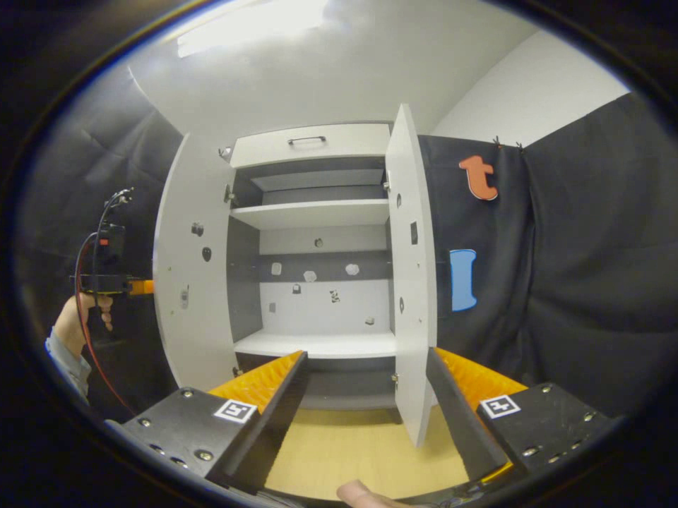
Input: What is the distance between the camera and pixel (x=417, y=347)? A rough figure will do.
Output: Somewhere near 32 cm.
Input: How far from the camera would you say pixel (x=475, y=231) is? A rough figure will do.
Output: About 85 cm.
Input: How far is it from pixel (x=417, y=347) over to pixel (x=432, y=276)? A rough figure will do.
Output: That's roughly 14 cm.
